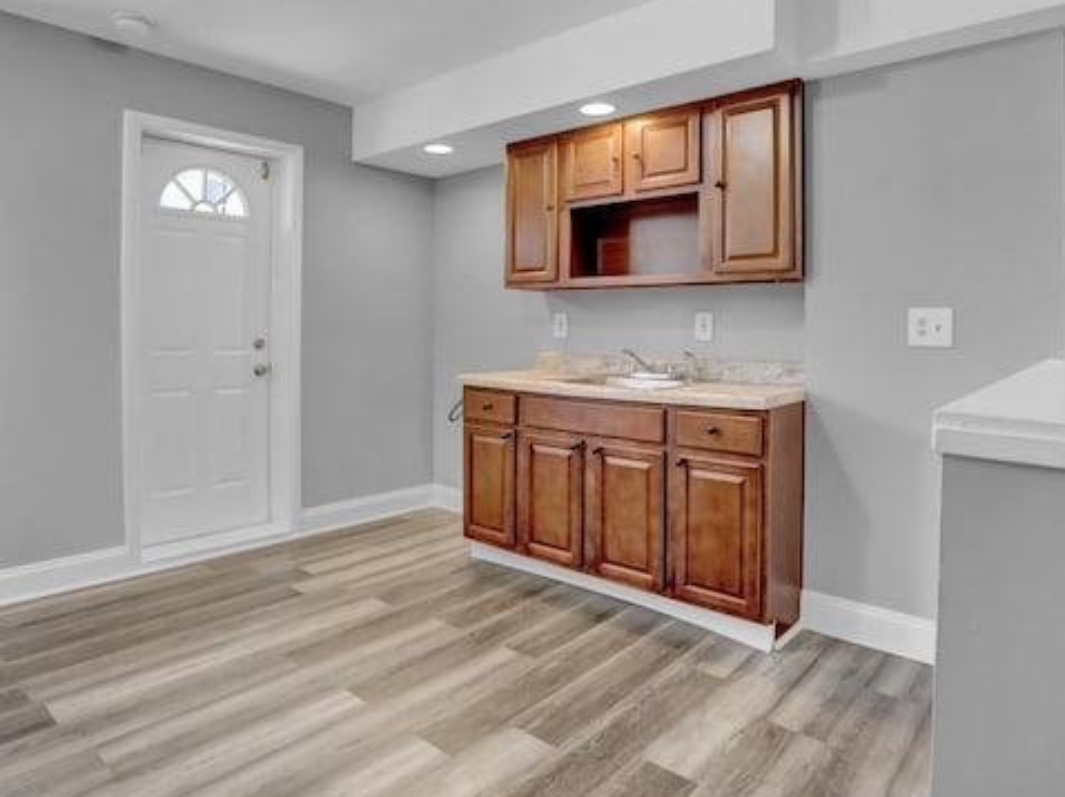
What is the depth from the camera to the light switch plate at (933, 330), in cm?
257.0
